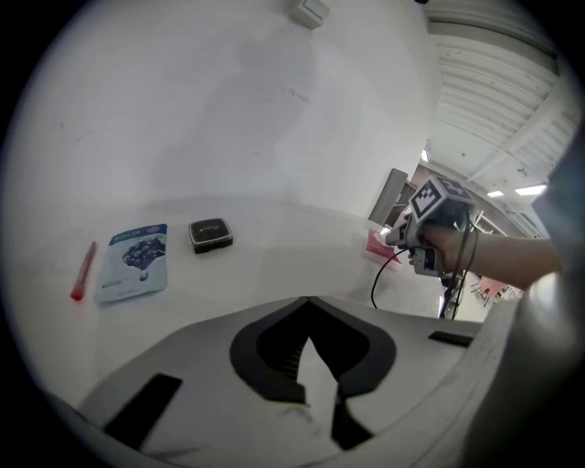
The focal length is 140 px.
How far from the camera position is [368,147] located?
1.826 feet

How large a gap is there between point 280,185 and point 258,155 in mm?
116

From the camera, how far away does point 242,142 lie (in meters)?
0.301

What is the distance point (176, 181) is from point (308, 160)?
389 millimetres

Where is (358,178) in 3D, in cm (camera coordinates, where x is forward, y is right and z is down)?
(64.0, 30.8, -26.6)

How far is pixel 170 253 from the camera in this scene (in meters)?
0.169

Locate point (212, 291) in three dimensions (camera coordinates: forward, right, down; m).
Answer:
(0.151, -0.109, 0.076)

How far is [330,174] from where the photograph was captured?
51.8 cm

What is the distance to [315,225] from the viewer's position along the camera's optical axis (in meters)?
0.378

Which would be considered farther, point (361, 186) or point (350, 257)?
point (361, 186)

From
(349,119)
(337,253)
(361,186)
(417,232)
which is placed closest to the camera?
(417,232)

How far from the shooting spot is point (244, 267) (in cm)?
19.9

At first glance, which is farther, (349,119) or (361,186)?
(361,186)

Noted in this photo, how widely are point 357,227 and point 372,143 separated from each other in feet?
1.472

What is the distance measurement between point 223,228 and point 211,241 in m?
0.037

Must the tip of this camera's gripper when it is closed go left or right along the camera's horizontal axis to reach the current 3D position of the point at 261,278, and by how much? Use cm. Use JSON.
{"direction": "left", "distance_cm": 6.0}

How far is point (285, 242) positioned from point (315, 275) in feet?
0.304

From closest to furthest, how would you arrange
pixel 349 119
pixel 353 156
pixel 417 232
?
1. pixel 417 232
2. pixel 349 119
3. pixel 353 156

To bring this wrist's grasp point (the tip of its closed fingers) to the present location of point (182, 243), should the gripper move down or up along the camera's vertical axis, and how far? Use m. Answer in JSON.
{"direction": "up", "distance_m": 0.032}

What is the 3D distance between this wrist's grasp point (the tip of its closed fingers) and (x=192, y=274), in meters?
0.161

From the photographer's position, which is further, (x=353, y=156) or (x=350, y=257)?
(x=353, y=156)

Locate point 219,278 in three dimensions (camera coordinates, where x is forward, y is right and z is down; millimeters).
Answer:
(170, -107, 65)

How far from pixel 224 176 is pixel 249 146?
104mm

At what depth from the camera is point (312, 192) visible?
20.40 inches

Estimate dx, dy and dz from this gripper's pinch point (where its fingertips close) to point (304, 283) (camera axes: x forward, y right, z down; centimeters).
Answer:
(9.5, 0.3, 2.8)

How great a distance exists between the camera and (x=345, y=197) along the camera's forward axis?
653 millimetres

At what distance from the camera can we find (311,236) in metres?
0.325
